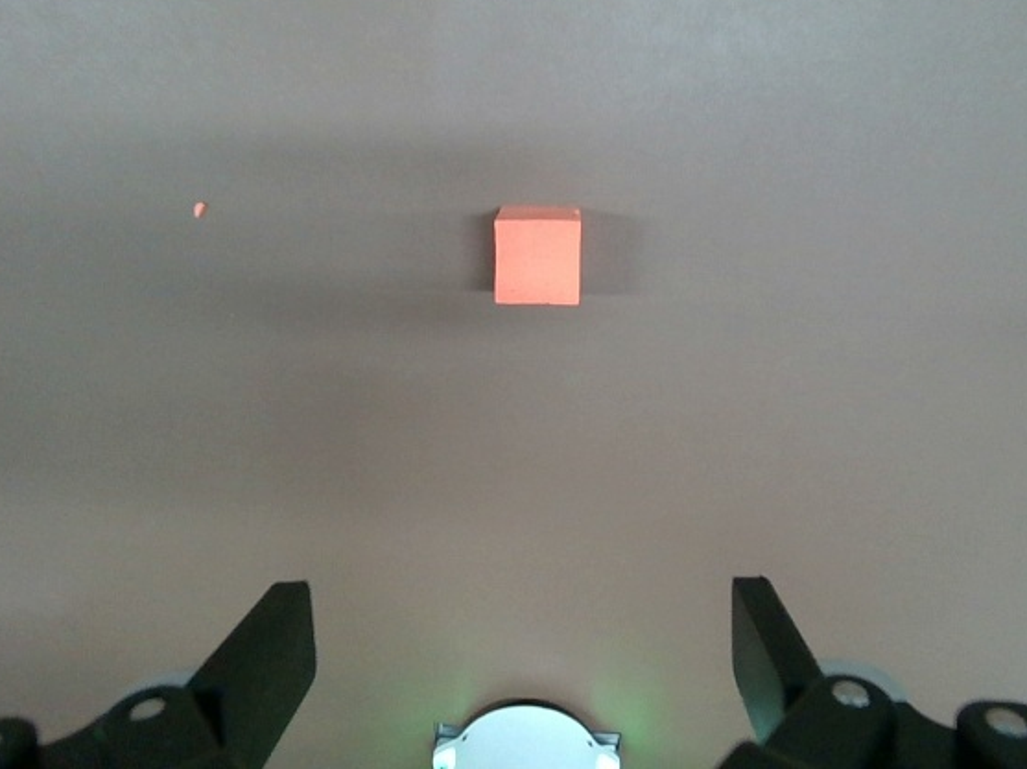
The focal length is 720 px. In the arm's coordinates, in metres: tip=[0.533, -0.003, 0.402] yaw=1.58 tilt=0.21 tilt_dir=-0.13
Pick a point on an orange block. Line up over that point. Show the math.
Orange block: at (539, 238)
Spot straight below the gripper: (563, 257)
Offset right in the picture ≈ -0.016 m
Offset up in the picture ≈ 0.013 m
Picture right, in the arm's axes = (cos(yaw), sin(yaw)) = (cos(1.58), sin(1.58)) = (-0.009, 1.000)
Picture up, in the arm's axes = (-sin(yaw), cos(yaw)) = (-1.000, -0.009)
Move = offset right · picture right + offset up · picture up = -0.016 · (-0.009, 1.000) + 0.013 · (-1.000, -0.009) = (-0.013, -0.016) m
Target = tip + move = (0.533, -0.003) + (-0.013, -0.016) = (0.520, -0.019) m
Distance to move = √((-0.013)² + (-0.016)²) = 0.021 m
Already lined up (within 0.02 m)? 0.021 ≥ 0.02, so no
